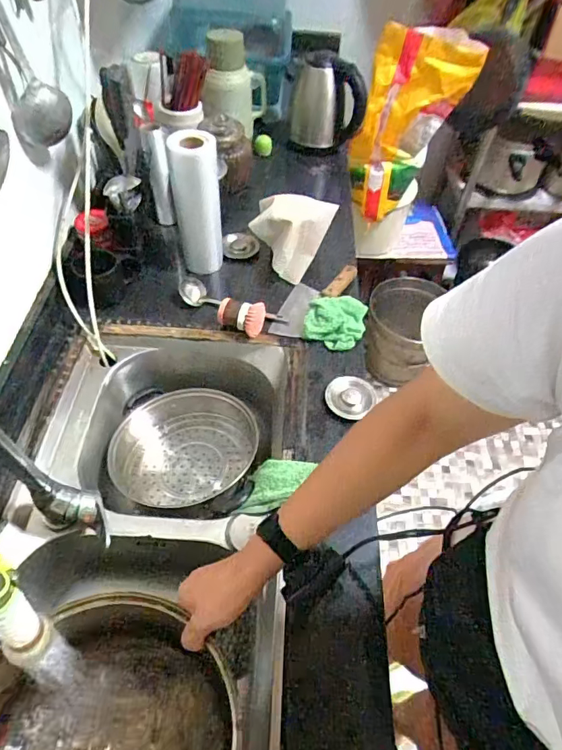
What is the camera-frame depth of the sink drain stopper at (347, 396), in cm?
77.5
